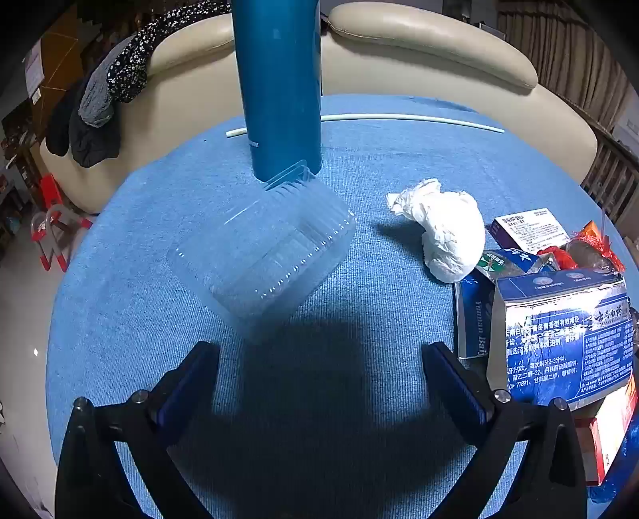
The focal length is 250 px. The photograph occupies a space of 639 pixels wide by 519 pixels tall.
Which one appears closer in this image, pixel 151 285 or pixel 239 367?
pixel 239 367

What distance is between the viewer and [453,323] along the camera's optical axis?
4.84 inches

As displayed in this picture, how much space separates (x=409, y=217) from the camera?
5.05 inches

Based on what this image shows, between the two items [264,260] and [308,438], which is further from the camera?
[264,260]

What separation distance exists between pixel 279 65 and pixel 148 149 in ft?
2.689

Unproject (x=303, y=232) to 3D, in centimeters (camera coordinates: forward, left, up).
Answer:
(16.4, 1.0, 2.8)

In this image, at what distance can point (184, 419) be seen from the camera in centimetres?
6.8

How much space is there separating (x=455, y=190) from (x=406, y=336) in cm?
16.3

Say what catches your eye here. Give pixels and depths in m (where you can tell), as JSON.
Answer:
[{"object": "thin white tube", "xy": [407, 117], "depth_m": 0.315}, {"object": "blue toothpaste carton", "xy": [559, 340]}, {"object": "blue cloth table", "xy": [359, 311], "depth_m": 0.130}, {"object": "white-and-purple box", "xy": [527, 228], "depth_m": 0.149}, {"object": "crumpled white tissue", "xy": [446, 232], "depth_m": 0.113}, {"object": "clear plastic clamshell box", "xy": [263, 256]}]

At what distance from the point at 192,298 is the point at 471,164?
1.057ft

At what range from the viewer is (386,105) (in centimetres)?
35.8

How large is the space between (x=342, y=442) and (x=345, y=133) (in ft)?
0.997

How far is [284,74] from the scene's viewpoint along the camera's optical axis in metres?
0.132

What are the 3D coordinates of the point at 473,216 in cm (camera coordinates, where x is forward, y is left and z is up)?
(11.1, -8.3, 3.1)

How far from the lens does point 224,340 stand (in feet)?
0.391

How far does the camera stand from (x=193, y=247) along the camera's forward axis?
0.517 ft

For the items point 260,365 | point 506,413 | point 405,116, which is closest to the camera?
point 506,413

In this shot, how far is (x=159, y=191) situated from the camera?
20.4 cm
